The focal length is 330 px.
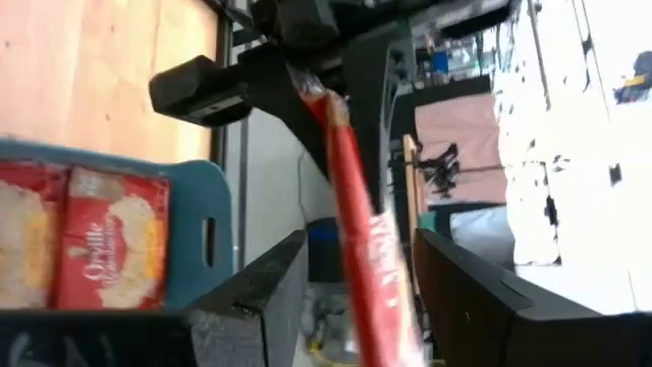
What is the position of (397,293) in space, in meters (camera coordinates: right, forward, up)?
(0.028, 0.130, -0.043)

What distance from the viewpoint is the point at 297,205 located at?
2.289m

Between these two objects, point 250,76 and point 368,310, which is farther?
point 250,76

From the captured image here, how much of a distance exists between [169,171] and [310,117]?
282 millimetres

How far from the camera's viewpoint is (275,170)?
2135 millimetres

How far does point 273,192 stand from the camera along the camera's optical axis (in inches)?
81.98

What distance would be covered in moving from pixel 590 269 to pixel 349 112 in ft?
11.060

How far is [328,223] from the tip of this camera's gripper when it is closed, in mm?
2222

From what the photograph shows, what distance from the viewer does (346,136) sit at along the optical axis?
135 millimetres

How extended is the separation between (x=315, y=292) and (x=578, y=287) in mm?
2136

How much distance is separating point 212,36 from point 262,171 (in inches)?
58.02

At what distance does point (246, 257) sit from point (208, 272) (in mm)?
1446

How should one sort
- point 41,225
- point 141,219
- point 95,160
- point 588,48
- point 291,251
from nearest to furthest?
point 291,251, point 41,225, point 95,160, point 141,219, point 588,48

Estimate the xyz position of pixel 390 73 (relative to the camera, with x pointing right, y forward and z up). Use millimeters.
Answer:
(29, 148, 50)

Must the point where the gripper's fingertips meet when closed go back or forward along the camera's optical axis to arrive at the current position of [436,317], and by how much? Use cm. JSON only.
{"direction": "back", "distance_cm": 2.2}

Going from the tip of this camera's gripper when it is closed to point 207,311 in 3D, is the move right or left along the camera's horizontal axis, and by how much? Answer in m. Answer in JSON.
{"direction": "left", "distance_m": 0.031}

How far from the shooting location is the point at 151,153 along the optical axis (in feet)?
1.422

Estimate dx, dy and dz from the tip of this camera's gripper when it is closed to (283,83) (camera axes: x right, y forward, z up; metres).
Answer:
(-0.029, 0.033, 0.063)

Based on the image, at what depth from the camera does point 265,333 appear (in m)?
0.059

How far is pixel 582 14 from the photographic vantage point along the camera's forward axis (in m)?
3.319

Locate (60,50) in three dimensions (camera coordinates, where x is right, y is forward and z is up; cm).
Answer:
(-27.9, 34.4, 14.2)

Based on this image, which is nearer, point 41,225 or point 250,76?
point 250,76

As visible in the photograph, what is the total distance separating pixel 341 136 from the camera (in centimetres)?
13.4

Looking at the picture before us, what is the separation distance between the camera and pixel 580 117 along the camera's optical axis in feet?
10.072

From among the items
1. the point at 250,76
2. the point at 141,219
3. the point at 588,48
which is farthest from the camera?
the point at 588,48

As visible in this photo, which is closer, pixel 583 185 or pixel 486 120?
pixel 583 185

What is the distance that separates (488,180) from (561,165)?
0.713 metres
